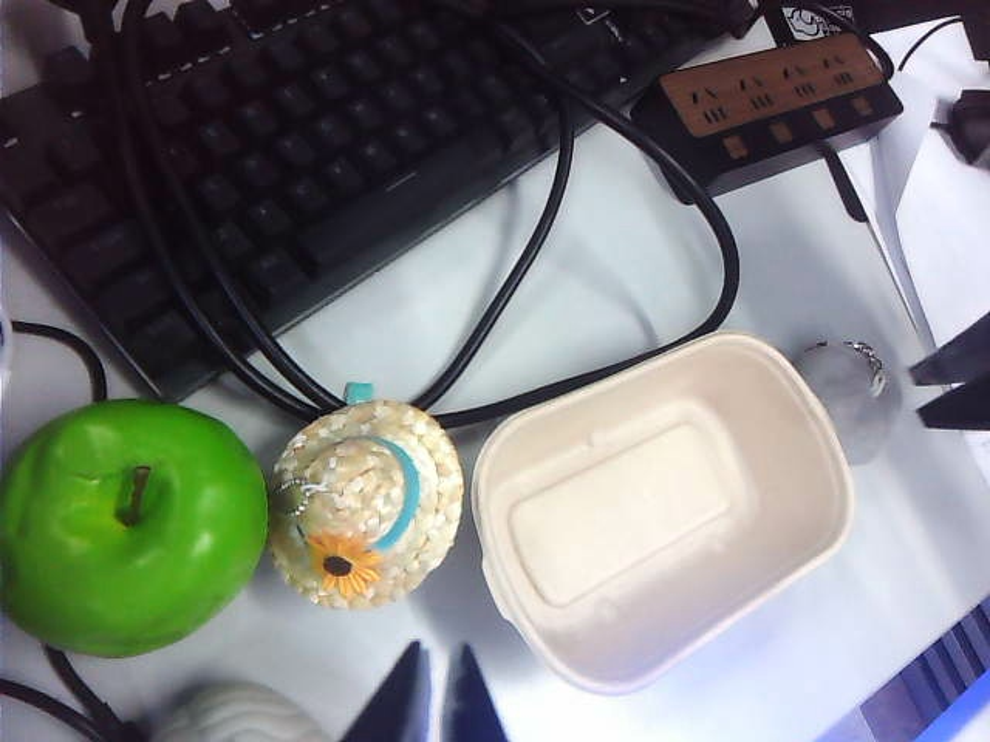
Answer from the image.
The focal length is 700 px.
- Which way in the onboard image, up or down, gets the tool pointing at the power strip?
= up
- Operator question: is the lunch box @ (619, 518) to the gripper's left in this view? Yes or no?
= No.
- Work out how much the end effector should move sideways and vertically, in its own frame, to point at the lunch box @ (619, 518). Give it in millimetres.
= right by 61; down by 144
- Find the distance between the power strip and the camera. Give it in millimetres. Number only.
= 438
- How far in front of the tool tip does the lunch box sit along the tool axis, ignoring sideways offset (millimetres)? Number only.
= 196
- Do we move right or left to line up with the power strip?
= right
